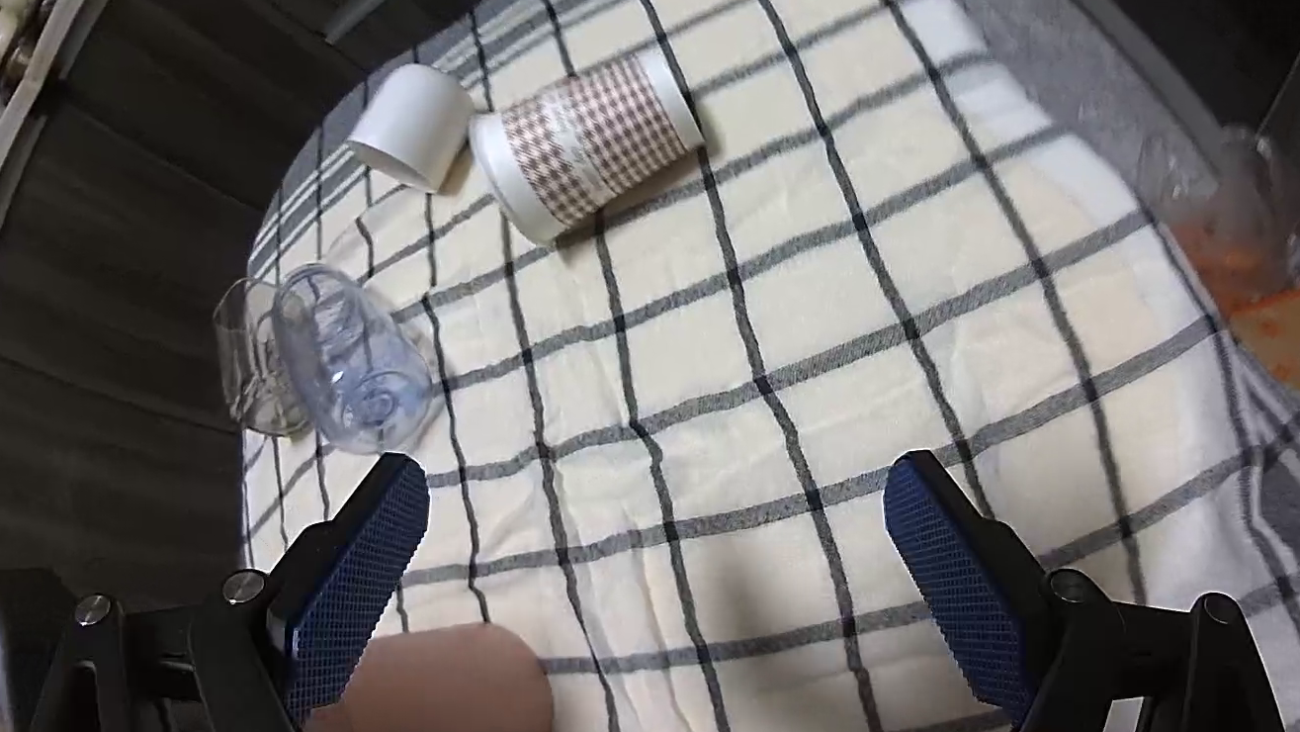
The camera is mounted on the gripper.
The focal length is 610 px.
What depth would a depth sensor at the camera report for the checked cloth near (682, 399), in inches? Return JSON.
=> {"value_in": 10.0}
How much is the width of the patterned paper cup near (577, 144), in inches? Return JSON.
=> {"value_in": 2.3}
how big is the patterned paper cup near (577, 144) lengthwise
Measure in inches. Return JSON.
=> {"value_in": 3.7}
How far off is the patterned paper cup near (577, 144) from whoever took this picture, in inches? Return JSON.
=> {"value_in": 10.2}
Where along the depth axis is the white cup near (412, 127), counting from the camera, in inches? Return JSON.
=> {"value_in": 13.0}
